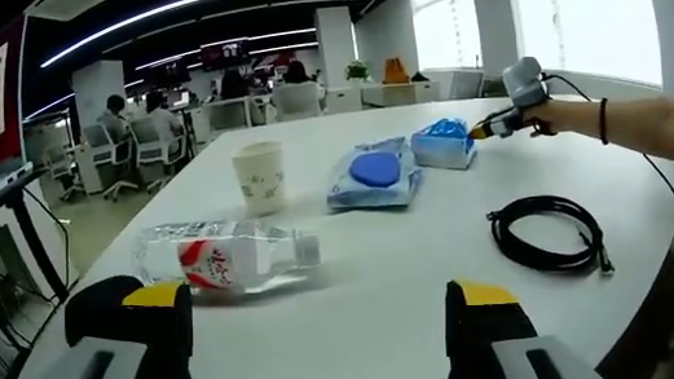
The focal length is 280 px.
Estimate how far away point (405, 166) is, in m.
0.414
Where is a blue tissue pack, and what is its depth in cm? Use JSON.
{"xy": [377, 175], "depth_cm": 39.0}
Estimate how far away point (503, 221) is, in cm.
23.3
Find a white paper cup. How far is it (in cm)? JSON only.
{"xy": [259, 164], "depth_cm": 32.9}
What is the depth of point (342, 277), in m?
0.222
